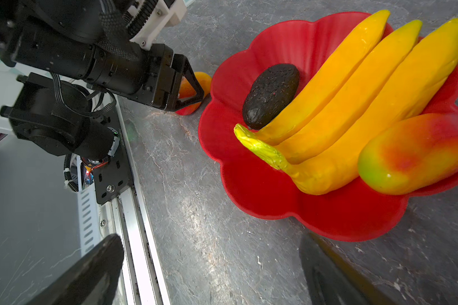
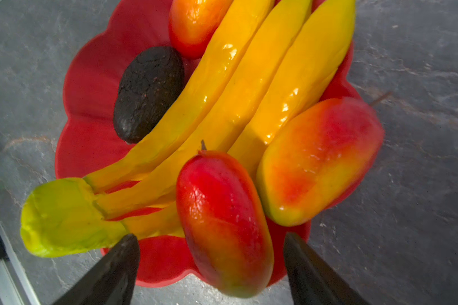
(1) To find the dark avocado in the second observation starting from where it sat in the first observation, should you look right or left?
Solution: left
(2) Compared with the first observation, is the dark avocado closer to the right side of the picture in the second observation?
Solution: no
